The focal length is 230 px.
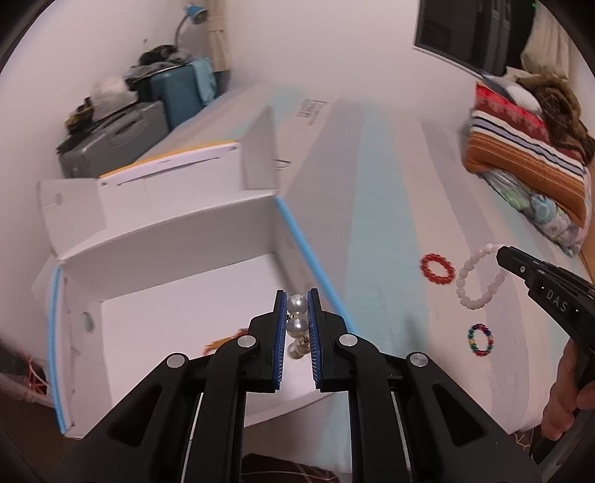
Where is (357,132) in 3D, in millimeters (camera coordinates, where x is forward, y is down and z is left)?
(768, -421, -234)

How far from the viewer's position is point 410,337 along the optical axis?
289 millimetres

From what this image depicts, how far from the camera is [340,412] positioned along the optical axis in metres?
0.225

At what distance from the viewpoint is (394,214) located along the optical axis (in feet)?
1.551

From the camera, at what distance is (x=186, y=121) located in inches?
32.16

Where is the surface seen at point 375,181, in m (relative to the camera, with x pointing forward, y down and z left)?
(0.561, -0.166, -0.208)

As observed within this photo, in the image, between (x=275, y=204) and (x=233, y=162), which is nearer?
(x=275, y=204)

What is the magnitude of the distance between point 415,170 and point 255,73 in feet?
3.234

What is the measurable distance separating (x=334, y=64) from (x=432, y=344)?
120.3 cm

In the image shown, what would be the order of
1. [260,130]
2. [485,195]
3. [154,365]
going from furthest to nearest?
[485,195], [260,130], [154,365]

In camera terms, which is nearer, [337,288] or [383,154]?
[337,288]

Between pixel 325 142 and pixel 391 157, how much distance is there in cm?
22.3

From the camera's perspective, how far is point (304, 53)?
0.852 meters

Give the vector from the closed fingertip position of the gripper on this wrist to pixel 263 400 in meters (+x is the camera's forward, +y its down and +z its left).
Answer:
(0.099, 0.155, 0.039)

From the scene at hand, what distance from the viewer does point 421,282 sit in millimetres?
353

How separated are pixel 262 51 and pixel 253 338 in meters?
1.323

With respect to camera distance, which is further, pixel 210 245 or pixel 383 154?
pixel 383 154

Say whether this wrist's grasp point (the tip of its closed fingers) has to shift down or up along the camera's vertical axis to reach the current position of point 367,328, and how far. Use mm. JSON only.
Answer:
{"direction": "down", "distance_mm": 86}

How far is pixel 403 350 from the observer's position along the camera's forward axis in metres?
0.276

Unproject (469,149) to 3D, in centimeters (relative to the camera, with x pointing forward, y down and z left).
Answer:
(68.2, -39.4, -71.6)

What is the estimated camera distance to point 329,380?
2.39 inches

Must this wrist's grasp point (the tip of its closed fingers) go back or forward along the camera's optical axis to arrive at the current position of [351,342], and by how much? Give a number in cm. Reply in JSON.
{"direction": "back", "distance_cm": 5.7}

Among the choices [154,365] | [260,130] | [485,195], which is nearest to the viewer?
[154,365]

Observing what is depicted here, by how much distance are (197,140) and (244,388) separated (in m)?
0.786

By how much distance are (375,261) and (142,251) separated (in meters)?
0.363

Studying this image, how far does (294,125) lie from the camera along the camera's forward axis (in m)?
0.775

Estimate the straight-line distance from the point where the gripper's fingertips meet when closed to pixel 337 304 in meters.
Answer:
0.081
